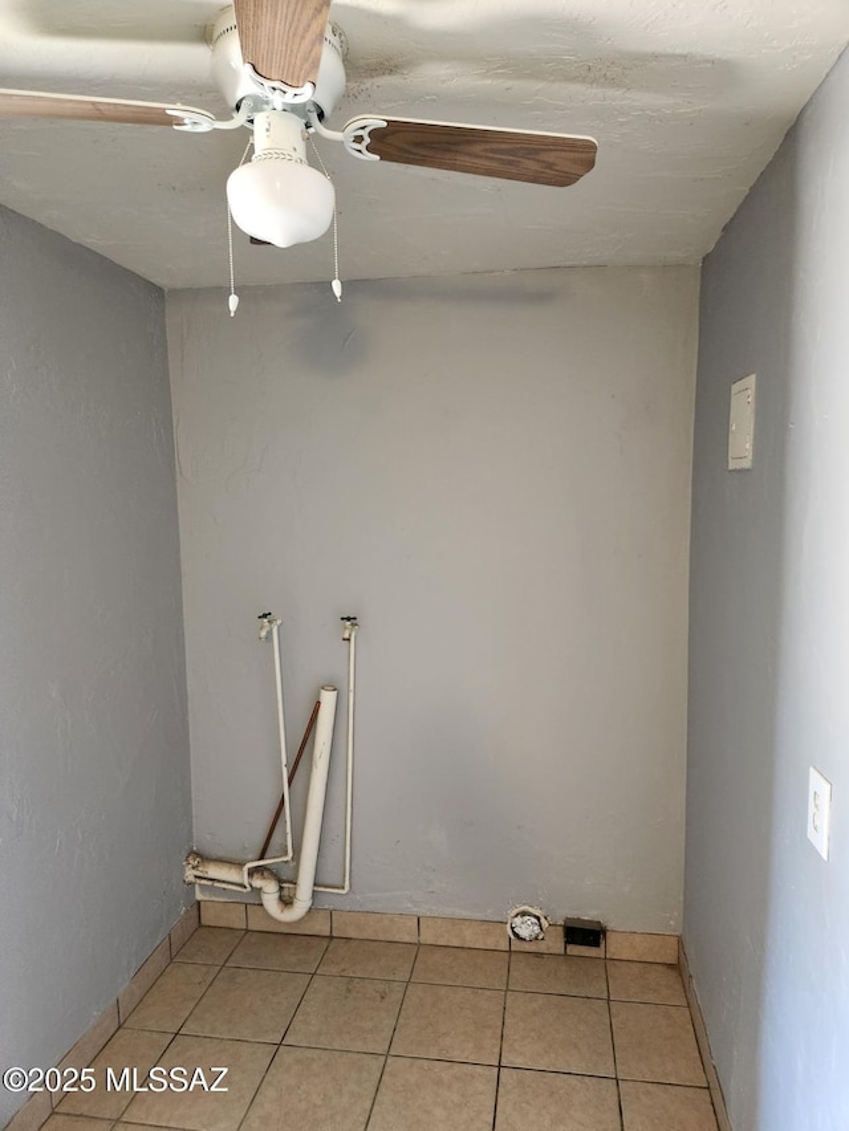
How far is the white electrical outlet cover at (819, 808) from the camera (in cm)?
110.4
